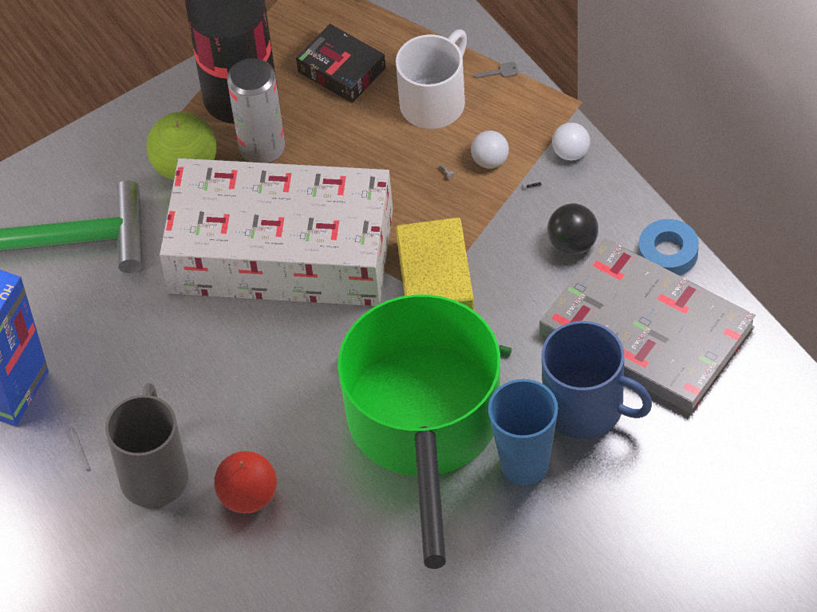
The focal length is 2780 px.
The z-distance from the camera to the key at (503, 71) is 3.23 m.
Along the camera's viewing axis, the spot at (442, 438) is 2.87 m out.
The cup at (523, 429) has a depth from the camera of 2.92 m.
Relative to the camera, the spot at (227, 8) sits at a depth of 3.04 m.
